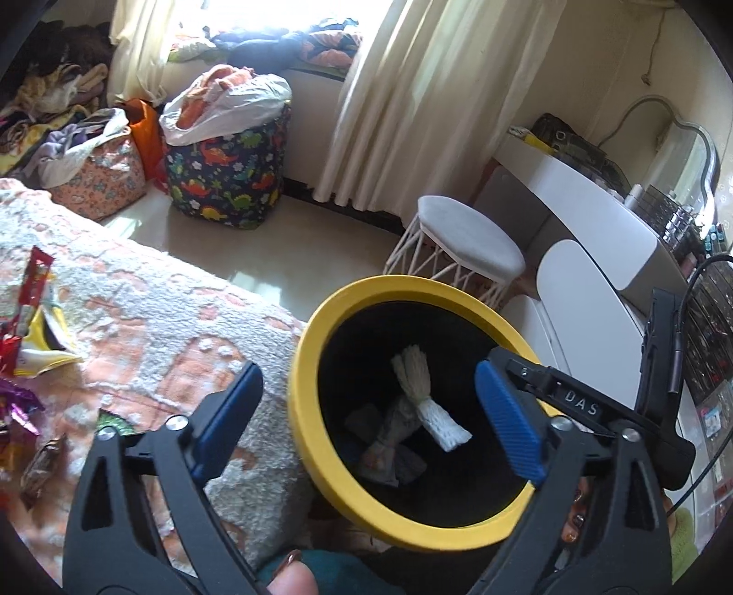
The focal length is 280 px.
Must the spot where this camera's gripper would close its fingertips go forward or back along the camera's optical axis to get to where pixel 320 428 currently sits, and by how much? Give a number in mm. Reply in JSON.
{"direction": "forward", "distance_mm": 25}

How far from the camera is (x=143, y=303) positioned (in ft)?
0.599

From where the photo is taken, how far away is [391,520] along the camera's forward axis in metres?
0.122

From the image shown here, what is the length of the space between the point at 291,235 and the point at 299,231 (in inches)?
1.98

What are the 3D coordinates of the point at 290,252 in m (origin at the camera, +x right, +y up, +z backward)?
(-0.291, 0.152, -1.057)

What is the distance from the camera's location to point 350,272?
3.609ft

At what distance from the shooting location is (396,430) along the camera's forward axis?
0.325 meters

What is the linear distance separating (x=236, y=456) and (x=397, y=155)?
3.771 ft

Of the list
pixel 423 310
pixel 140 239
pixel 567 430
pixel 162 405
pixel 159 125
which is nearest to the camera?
pixel 567 430

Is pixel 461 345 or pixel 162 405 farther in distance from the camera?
pixel 461 345

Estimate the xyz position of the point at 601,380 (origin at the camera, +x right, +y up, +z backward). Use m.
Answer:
(0.413, -0.155, -0.348)

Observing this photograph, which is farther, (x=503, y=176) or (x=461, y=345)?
(x=503, y=176)

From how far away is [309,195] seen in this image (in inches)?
50.93

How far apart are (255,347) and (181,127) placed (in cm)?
90.4

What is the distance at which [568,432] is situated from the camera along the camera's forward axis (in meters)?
0.062

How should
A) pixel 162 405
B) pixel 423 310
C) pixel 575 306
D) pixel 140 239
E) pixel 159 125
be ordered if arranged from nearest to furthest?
pixel 162 405, pixel 423 310, pixel 575 306, pixel 140 239, pixel 159 125

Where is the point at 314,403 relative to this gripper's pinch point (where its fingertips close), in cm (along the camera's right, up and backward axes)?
(-3.2, -3.6, -3.7)

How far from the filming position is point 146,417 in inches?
5.12

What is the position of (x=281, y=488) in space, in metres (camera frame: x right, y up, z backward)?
(-0.062, -0.144, -0.163)

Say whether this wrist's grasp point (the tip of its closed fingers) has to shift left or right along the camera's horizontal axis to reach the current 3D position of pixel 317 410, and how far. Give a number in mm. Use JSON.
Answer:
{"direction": "left", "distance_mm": 30}

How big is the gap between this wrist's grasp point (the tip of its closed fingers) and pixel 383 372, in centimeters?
22.5

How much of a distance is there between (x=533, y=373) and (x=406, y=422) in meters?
0.209

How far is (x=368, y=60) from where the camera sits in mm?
759

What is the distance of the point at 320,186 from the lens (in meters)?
1.115

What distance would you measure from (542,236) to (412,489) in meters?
1.278

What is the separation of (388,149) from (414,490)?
43.91 inches

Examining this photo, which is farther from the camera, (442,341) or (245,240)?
(245,240)
